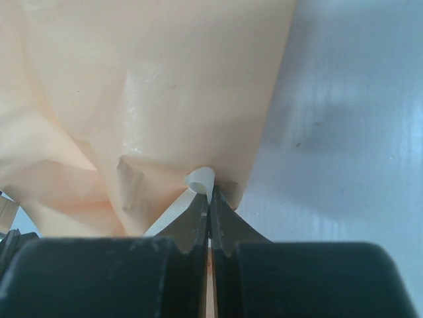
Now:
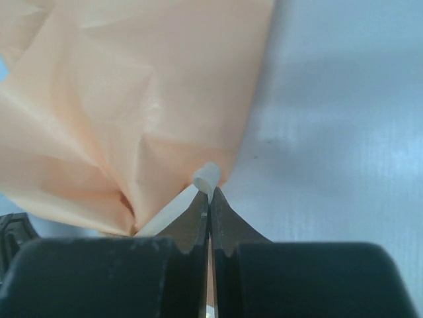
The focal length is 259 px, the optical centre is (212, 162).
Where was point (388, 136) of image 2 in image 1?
out of view
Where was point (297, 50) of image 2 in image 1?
out of view
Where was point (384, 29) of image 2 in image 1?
out of view
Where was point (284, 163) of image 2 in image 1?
[342, 152]
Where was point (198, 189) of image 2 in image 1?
moved
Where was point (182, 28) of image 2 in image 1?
out of view
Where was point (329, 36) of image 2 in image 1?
out of view
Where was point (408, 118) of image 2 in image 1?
out of view
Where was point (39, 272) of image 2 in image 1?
on the gripper
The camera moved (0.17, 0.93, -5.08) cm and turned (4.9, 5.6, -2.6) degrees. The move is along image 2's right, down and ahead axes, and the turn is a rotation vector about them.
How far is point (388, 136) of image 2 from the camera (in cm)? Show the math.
Match in image 1: out of view, so can't triangulate
Depth: about 16.7 cm
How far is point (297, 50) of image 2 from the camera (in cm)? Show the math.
Match in image 1: out of view, so can't triangulate
Depth: about 18.6 cm
